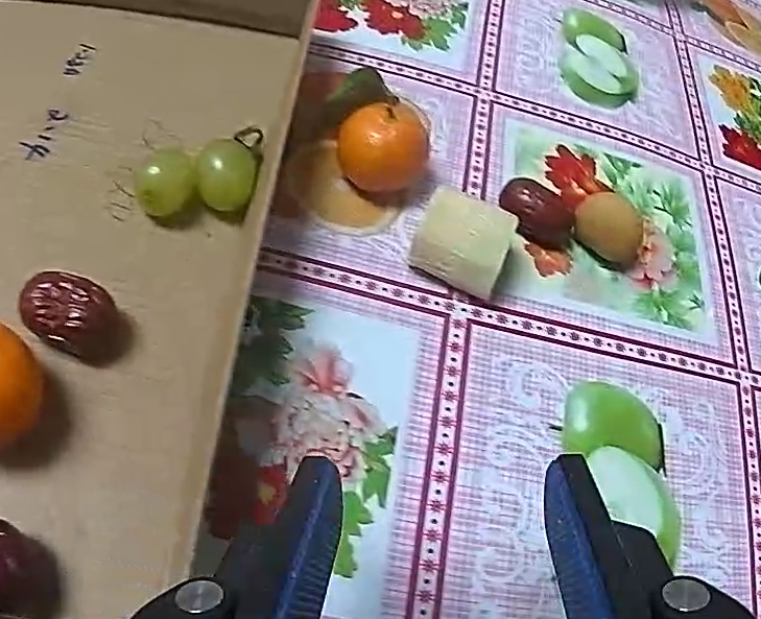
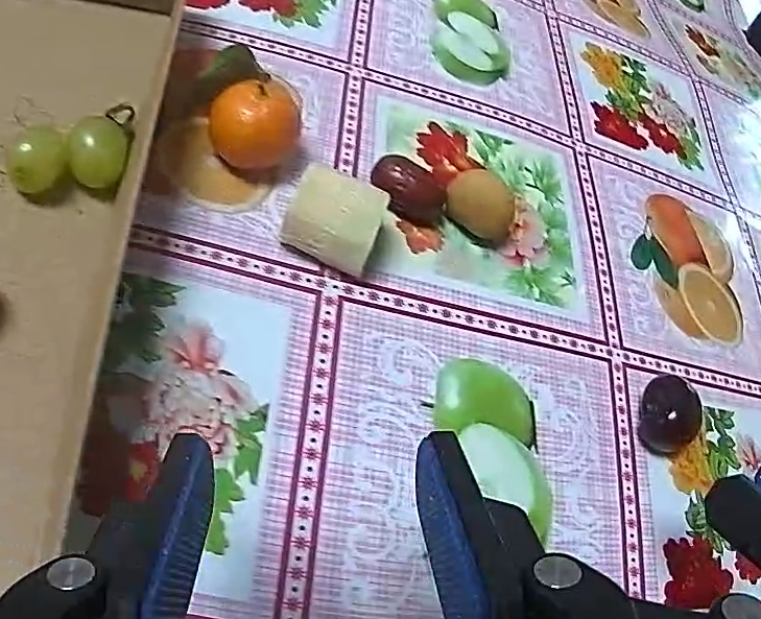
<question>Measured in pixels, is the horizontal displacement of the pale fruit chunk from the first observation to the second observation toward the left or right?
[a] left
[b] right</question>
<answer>a</answer>
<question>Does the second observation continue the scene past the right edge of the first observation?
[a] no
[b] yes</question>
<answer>b</answer>
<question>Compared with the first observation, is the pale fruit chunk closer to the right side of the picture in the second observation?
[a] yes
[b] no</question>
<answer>b</answer>
